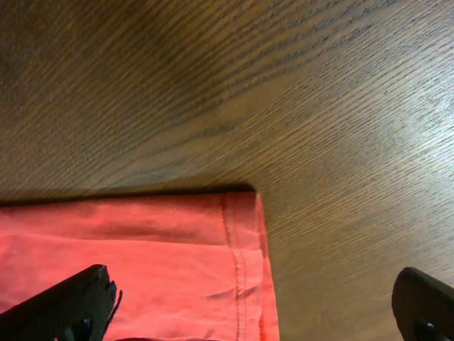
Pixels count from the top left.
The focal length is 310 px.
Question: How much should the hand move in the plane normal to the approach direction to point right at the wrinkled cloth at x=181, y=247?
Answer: 47 mm to the left / 57 mm down

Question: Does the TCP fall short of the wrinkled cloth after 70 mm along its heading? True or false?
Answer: true

